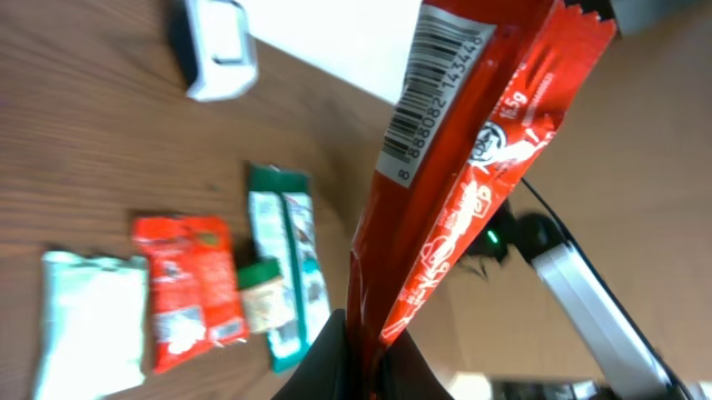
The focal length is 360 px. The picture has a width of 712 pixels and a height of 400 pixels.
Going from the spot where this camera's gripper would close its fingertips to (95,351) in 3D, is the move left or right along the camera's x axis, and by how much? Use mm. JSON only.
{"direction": "left", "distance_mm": 240}

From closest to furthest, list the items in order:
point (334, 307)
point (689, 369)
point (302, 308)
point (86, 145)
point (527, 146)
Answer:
point (527, 146) → point (86, 145) → point (302, 308) → point (334, 307) → point (689, 369)

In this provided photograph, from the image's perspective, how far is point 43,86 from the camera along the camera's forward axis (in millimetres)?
357

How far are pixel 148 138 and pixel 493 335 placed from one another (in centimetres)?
100.9

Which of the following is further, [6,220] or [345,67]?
[345,67]

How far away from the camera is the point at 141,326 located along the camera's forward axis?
1.199ft

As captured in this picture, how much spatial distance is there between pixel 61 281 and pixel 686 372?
3.708 feet

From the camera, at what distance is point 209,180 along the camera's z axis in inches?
19.39

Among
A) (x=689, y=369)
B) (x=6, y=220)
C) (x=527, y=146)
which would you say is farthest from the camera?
(x=689, y=369)

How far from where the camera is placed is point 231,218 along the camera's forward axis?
0.509 metres

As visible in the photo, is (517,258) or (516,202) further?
(517,258)

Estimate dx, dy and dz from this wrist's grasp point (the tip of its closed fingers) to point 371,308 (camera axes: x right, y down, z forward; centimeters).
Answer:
(0.3, -1.2, -2.2)

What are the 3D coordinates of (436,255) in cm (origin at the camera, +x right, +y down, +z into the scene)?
(1.5, 1.0, 6.8)

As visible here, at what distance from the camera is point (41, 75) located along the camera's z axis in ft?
1.172

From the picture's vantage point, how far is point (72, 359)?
0.314 meters

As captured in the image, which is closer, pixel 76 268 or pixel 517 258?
pixel 76 268

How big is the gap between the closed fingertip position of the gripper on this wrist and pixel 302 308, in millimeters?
494

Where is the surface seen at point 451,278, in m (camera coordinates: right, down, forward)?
(0.286, 0.241, 1.120)

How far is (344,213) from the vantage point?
29.00 inches

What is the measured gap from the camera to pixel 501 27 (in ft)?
0.201

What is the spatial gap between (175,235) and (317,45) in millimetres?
463

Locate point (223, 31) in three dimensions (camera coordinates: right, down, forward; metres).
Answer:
(-0.176, -0.220, 0.467)

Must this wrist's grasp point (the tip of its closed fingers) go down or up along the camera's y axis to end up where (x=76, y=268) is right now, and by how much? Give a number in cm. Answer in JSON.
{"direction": "down", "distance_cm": 2.9}

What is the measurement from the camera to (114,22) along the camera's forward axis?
429mm

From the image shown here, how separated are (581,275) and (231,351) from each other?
45.5 centimetres

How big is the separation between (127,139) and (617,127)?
1011 millimetres

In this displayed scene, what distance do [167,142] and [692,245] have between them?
1.043m
